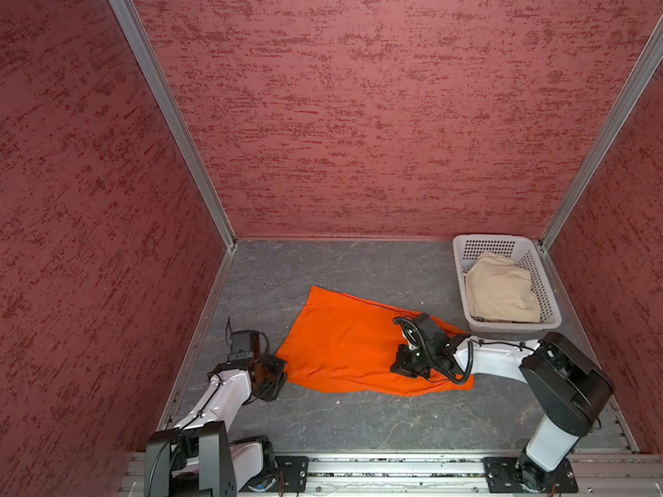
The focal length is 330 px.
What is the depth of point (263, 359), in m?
0.823
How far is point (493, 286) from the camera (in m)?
1.032
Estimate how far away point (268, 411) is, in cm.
84.5
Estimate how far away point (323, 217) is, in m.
1.191
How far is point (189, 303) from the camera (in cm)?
101.7
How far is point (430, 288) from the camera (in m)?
1.104
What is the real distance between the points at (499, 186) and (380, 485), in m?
0.928
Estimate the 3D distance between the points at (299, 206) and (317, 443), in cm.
74.3
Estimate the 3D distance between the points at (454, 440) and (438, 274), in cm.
52.9
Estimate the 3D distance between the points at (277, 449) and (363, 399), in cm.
23.7
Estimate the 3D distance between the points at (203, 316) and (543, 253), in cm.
124.0
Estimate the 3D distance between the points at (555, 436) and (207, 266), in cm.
108.1
